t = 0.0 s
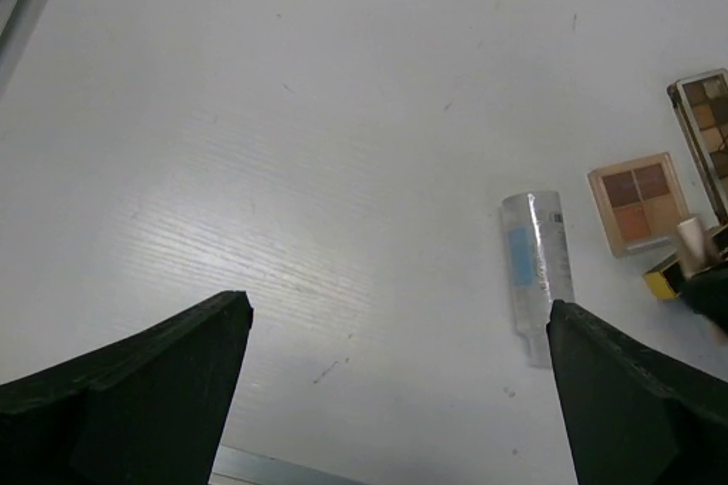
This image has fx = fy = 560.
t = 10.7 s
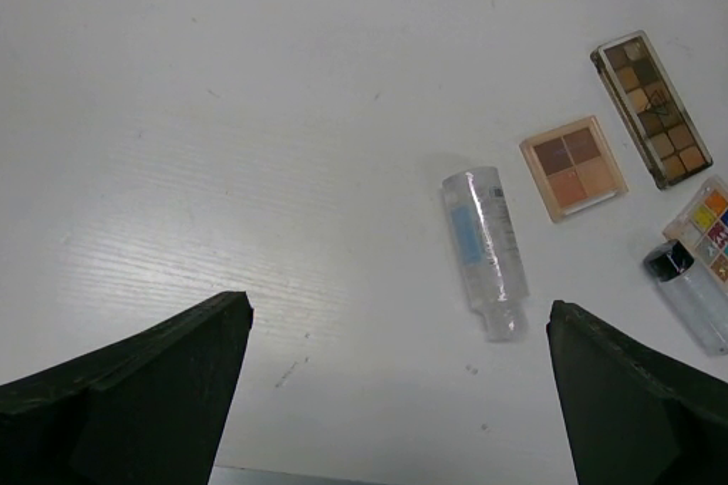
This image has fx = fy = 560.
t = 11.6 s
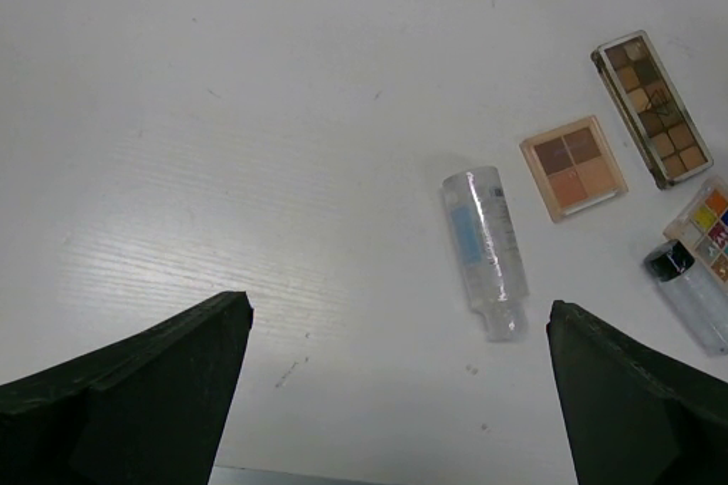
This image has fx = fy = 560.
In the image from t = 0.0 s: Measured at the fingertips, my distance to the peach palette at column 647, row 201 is 33.4 centimeters.
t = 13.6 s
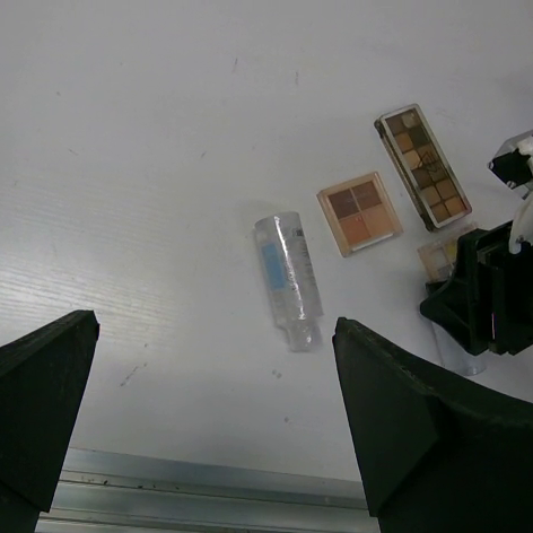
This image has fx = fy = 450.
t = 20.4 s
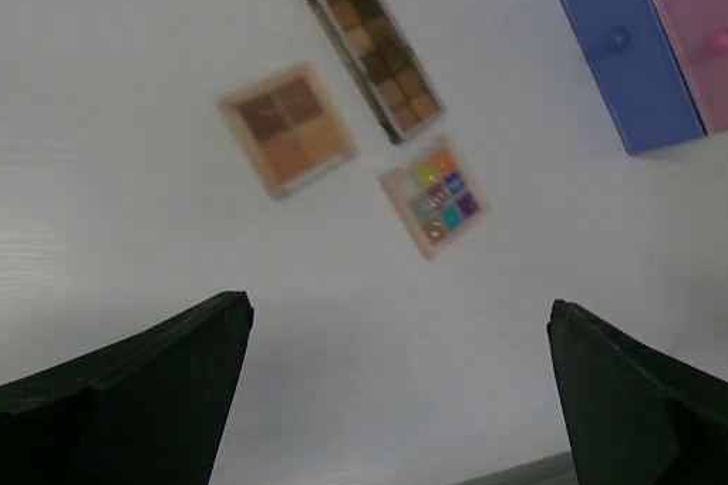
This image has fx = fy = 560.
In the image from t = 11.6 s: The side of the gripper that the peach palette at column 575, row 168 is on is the right.
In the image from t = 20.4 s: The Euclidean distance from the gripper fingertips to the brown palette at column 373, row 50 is 29.5 centimeters.
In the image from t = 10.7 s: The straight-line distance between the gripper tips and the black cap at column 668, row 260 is 32.7 centimeters.
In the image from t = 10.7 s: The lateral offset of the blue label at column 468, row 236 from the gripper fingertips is 3.9 centimeters right.
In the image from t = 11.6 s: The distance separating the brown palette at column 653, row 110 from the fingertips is 39.1 centimeters.
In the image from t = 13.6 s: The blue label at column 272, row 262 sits 23.8 centimeters from the gripper's fingertips.
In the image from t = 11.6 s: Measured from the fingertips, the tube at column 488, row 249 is 23.6 centimeters away.
